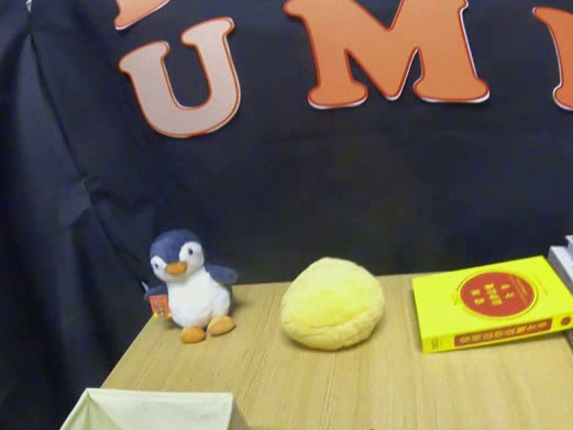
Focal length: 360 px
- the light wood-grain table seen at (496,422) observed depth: 32.6 centimetres
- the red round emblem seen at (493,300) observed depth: 50.1 centimetres
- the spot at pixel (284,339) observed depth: 58.9 centimetres
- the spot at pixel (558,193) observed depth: 61.4 centimetres
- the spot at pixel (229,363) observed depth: 55.3 centimetres
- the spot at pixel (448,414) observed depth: 36.4 centimetres
